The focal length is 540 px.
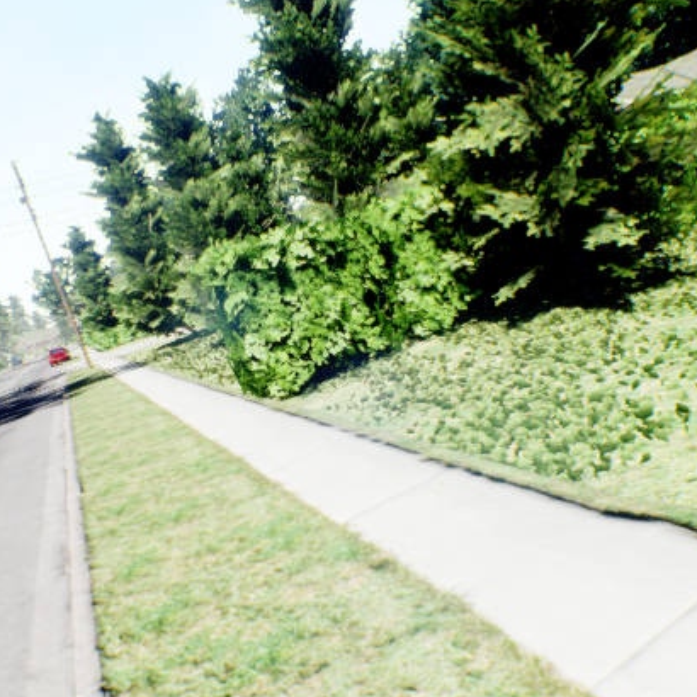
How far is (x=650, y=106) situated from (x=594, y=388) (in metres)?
4.37

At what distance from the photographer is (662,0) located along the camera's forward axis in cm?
820

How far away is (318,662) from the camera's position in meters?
2.88

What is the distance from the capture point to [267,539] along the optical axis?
4.36 m

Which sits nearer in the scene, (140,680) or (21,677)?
(140,680)

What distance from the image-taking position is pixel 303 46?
1553 centimetres

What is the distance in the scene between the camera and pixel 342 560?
380 cm

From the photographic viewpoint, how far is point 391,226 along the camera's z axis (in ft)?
33.1

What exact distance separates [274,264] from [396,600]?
246 inches

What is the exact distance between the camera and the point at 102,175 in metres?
27.0

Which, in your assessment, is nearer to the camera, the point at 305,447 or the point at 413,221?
the point at 305,447

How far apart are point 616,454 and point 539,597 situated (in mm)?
1916

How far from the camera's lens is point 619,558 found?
3158mm

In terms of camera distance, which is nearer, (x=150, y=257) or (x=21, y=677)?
(x=21, y=677)

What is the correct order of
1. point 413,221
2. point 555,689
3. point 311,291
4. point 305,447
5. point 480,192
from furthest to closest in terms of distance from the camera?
point 413,221 → point 311,291 → point 480,192 → point 305,447 → point 555,689

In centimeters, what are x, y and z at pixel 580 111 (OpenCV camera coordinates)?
(308, -320, 792)

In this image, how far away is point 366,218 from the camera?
9875 millimetres

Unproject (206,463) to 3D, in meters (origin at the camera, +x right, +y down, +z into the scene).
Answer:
(-1.84, 1.48, 6.76)

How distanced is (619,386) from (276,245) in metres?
5.55

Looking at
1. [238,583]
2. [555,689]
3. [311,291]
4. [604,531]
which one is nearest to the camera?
[555,689]

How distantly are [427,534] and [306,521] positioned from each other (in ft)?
3.64

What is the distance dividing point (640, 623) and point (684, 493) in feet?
4.61

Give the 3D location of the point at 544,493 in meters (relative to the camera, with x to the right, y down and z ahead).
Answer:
(1.35, 1.03, 4.02)
